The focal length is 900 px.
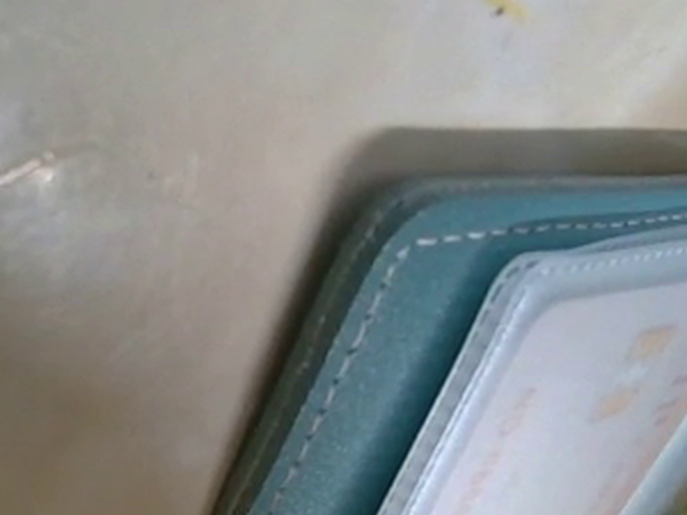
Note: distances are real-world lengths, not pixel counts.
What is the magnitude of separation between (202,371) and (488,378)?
0.027 meters

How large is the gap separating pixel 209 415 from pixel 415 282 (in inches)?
0.70

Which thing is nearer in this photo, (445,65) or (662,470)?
(445,65)

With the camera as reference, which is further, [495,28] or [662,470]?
[662,470]

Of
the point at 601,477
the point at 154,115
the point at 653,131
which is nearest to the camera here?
the point at 154,115

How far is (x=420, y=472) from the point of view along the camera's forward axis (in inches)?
3.18

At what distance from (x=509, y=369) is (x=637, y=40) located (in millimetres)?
29

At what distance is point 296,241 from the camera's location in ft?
0.203

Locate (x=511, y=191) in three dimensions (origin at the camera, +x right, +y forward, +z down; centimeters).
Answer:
(1.2, 7.1, -0.5)

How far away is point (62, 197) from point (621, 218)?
0.056m

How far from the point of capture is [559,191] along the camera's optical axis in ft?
0.250

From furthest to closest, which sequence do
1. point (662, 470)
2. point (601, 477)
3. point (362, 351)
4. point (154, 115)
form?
point (662, 470)
point (601, 477)
point (362, 351)
point (154, 115)

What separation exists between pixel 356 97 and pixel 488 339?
2.5 cm

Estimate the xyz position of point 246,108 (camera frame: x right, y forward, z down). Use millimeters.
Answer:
(-6, 52, -8)

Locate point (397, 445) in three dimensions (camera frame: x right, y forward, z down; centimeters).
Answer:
(0.5, 7.9, 1.6)

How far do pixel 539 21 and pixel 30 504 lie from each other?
0.049 metres

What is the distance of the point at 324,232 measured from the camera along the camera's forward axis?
6.4 centimetres

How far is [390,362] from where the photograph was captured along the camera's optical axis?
0.071 meters

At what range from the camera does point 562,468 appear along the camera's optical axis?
0.361 feet

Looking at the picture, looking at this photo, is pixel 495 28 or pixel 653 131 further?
pixel 653 131

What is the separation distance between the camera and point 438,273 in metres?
0.068

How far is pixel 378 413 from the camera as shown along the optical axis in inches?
2.92

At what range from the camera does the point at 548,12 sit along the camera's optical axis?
6.9 centimetres
